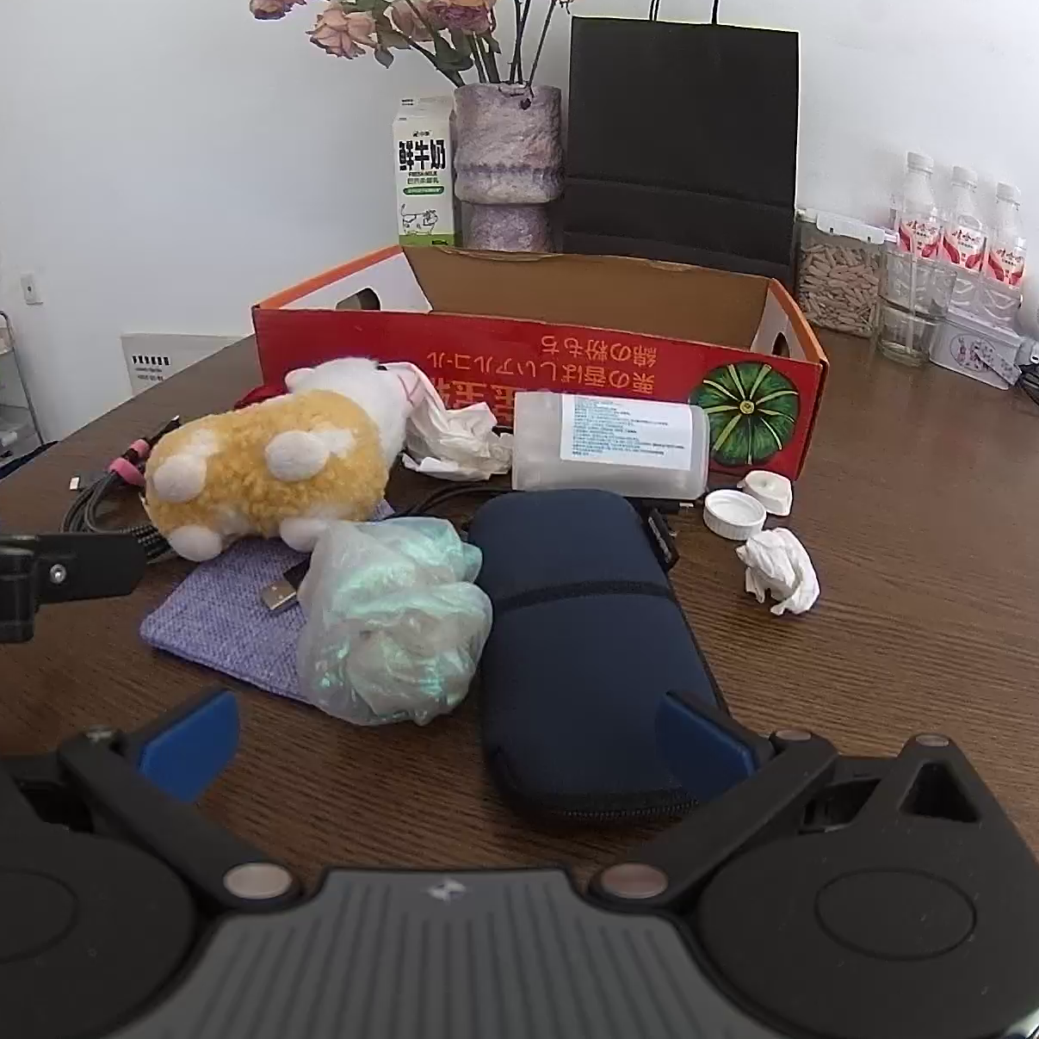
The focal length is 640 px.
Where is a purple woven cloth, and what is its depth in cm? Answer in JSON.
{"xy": [215, 621], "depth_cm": 23.4}
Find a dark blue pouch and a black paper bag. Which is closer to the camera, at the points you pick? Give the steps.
Dark blue pouch: at (588, 644), depth ≈ 18.4 cm
Black paper bag: at (684, 115), depth ≈ 52.6 cm
Comparison: 18.4 < 52.6
Closer to the camera: dark blue pouch
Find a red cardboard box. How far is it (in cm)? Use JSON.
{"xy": [492, 325], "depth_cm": 31.8}
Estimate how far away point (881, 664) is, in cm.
20.4
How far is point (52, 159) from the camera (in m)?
1.041
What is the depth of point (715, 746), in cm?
10.0
